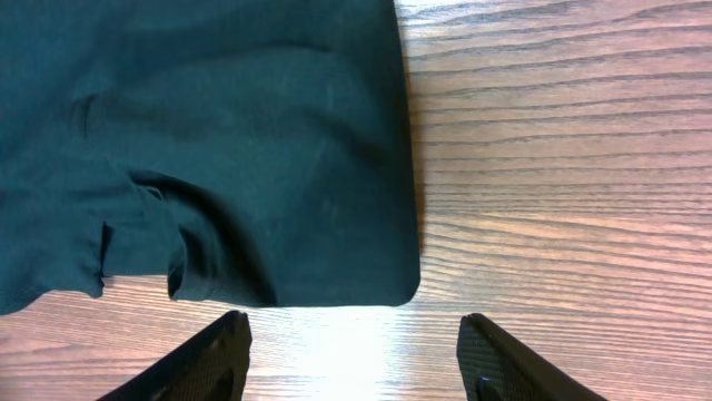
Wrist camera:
Give me the depth of the surface at (455,55). Roughly is fine.
20 cm
The surface at (486,50) is how far from the surface at (67,254)? Roughly is fine.
35 cm
distance camera the surface at (487,106)
Roughly is fine.
20 cm
